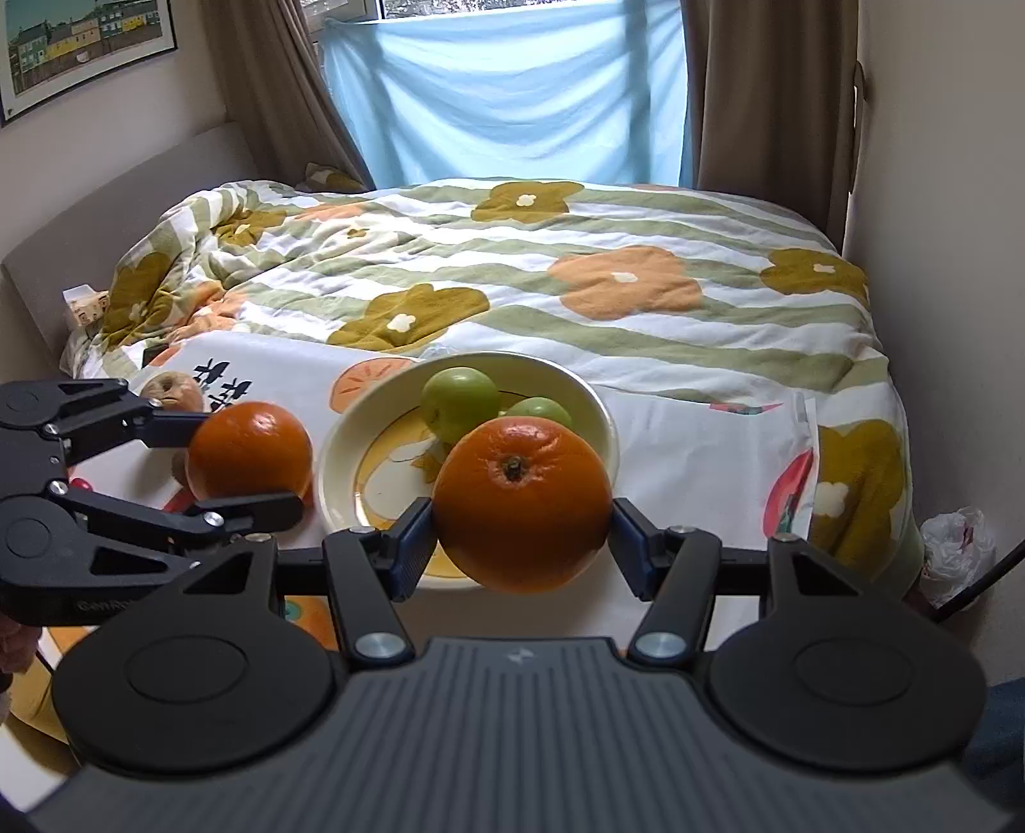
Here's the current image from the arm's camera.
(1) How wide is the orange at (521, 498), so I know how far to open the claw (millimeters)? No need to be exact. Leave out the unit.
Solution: 49
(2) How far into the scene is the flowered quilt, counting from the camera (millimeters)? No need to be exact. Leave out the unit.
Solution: 792
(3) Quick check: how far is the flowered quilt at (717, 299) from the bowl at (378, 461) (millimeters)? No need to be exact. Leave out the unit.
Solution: 679
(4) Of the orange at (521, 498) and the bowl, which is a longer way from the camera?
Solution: bowl
